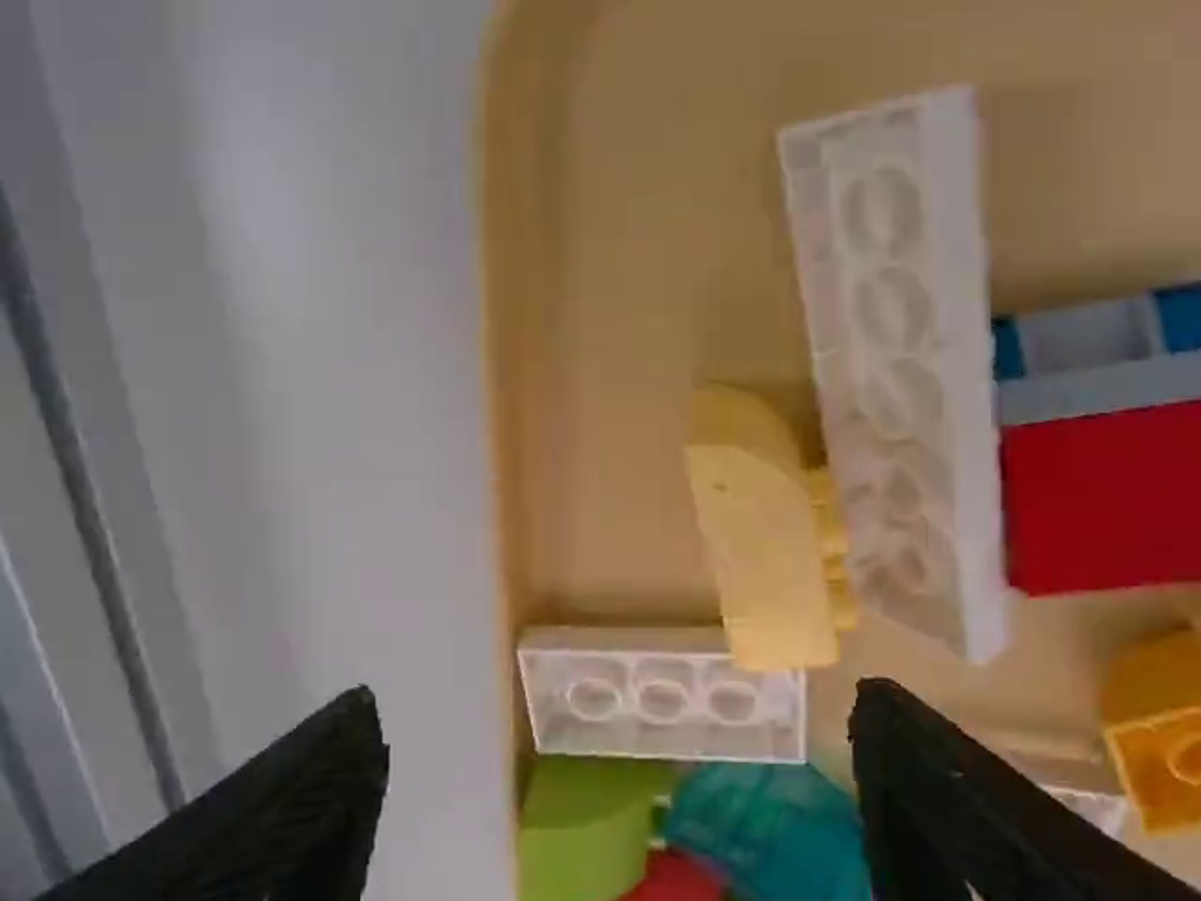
Suppose the picture is spun 180°: on which side of the short white block located at [659, 693] does the long white block located at [903, 374] land, right or left?
left

Moving the short white block located at [659, 693] only sideways to close the gap with the long white block located at [903, 374], does it go right or left?
right

